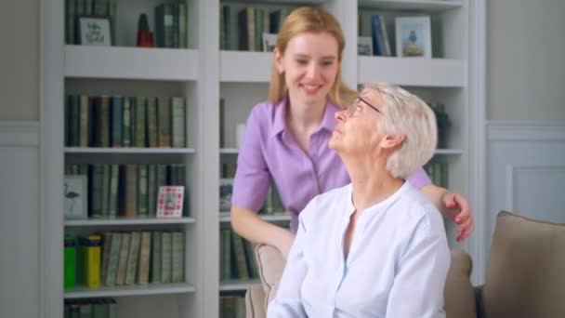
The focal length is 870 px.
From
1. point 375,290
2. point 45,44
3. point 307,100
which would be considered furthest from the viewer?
point 45,44

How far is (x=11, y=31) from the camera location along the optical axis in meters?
3.91

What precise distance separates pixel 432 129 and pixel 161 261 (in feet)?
7.89

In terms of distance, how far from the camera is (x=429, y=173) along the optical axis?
4.62 meters

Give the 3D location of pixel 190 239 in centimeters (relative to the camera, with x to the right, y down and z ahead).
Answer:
(-45, 39, 425)

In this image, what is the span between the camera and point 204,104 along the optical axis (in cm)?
407

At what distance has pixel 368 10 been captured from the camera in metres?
4.68

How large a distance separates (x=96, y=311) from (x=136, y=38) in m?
1.33

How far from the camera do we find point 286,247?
2.48 m

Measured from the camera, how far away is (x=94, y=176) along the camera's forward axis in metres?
4.08

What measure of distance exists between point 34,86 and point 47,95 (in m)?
0.10

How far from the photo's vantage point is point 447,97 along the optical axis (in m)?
4.69

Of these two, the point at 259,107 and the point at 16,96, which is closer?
the point at 259,107

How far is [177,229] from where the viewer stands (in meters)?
4.42

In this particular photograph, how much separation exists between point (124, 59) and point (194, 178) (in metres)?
0.66

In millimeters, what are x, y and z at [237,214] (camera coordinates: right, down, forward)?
(-140, 172, 2713)

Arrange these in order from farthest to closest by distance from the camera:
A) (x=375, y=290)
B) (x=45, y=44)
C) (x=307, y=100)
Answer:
(x=45, y=44), (x=307, y=100), (x=375, y=290)

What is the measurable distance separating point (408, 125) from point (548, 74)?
295 cm

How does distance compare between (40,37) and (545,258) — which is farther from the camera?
(40,37)

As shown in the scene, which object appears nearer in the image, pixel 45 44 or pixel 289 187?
pixel 289 187

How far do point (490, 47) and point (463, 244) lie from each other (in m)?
1.04

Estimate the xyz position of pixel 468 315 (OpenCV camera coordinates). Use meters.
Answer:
(0.50, 0.42, 2.33)

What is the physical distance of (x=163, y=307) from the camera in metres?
4.42
